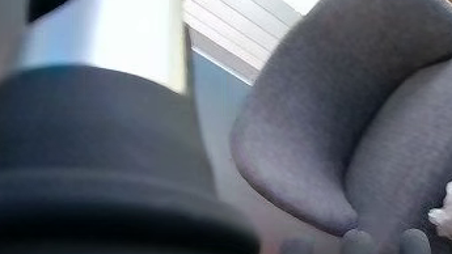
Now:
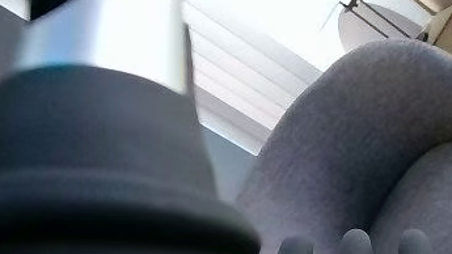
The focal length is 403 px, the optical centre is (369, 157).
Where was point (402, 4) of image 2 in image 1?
out of view
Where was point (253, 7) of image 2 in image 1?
out of view
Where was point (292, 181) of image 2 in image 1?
[285, 106]
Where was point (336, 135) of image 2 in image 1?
[323, 66]
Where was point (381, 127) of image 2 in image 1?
[364, 58]
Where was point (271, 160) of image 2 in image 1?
[265, 88]
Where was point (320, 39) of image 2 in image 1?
out of view
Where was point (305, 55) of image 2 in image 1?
[292, 3]
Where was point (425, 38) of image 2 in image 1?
out of view
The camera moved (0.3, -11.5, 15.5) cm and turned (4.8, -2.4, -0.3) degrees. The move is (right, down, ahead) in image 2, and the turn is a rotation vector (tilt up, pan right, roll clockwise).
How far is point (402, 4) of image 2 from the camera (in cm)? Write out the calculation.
Match in image 1: out of view, so can't triangulate
Depth by eye: about 207.1 cm
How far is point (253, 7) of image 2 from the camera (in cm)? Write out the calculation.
Match in image 1: out of view, so can't triangulate
Depth by eye: about 189.1 cm
